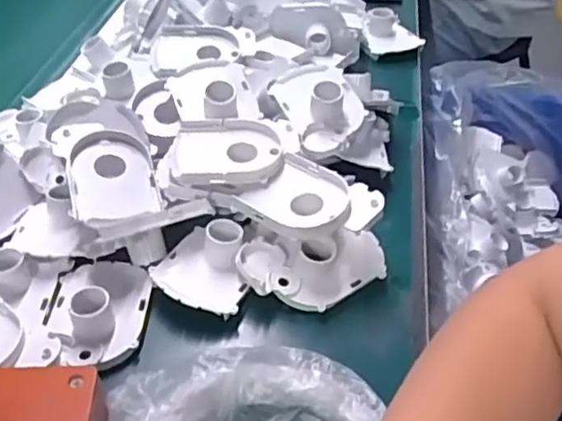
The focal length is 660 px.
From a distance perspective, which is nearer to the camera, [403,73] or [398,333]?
[398,333]

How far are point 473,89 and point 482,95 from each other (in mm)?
18

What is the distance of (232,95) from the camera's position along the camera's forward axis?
1.711 ft

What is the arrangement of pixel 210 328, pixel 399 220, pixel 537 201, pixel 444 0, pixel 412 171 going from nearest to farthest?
pixel 210 328 → pixel 399 220 → pixel 412 171 → pixel 537 201 → pixel 444 0

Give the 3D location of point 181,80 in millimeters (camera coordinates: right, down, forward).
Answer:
(-84, -111, 554)

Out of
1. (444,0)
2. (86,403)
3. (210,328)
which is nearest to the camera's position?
(86,403)

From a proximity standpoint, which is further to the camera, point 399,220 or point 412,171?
point 412,171

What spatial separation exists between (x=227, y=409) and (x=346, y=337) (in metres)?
0.109

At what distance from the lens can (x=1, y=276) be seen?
1.473 feet

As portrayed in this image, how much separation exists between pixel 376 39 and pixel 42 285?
477 millimetres

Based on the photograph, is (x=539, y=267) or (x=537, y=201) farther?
(x=537, y=201)

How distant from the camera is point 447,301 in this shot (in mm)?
641

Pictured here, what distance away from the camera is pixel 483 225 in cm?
80.9

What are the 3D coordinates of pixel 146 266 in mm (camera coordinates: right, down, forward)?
(-98, 41, 476)

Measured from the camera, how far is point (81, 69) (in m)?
0.650

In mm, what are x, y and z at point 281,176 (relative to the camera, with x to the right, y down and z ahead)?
(0, -26, 496)

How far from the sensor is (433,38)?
1263mm

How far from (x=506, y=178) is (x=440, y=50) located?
0.473m

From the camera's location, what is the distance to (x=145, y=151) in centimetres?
51.4

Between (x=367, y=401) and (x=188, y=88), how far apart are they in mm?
299

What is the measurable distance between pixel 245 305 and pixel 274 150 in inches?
4.82

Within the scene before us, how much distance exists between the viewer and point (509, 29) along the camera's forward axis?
4.107ft

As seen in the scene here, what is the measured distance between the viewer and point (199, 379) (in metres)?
0.379
